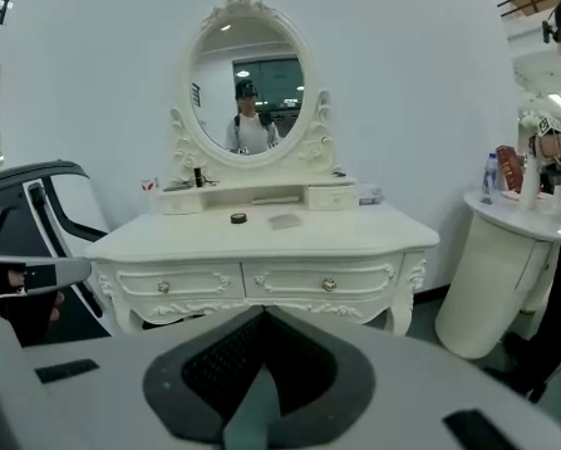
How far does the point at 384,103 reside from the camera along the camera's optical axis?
0.630m

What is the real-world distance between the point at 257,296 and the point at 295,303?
9.8 centimetres

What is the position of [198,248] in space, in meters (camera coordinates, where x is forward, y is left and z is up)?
(0.422, 0.192, -0.056)

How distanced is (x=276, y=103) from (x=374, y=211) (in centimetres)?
53.7

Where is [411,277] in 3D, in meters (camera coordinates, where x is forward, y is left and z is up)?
(0.448, -0.344, -0.138)

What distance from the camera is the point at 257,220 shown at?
55.7cm

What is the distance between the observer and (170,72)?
0.548 metres

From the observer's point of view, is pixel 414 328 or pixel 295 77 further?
pixel 414 328

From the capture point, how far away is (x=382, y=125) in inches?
25.96

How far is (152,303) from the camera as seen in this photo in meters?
0.444

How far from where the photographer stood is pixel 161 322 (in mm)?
471

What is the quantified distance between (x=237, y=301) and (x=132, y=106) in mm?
868

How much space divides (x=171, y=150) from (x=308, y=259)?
0.676 metres

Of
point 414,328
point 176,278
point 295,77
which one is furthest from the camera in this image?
point 414,328

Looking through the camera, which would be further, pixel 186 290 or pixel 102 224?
pixel 102 224

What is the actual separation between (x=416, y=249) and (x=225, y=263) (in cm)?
45.0

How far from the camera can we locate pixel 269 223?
1.759 ft

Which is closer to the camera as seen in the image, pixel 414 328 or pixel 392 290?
pixel 392 290

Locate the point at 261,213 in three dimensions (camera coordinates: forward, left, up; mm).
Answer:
(619, 62, 39)

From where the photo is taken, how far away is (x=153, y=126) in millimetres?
618

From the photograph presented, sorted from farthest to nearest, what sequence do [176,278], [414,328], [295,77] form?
1. [414,328]
2. [295,77]
3. [176,278]

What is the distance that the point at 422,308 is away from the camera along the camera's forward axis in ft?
3.436

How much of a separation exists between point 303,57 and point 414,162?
2.040 ft
